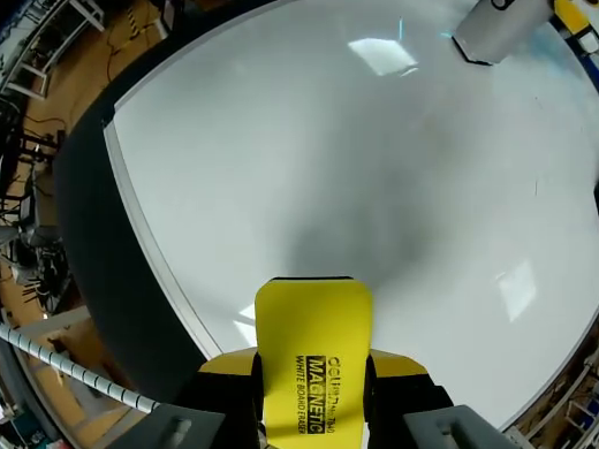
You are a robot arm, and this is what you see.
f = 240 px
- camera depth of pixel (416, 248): 0.162 meters
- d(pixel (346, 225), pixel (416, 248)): 0.055 meters
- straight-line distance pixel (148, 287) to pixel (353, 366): 0.181 meters
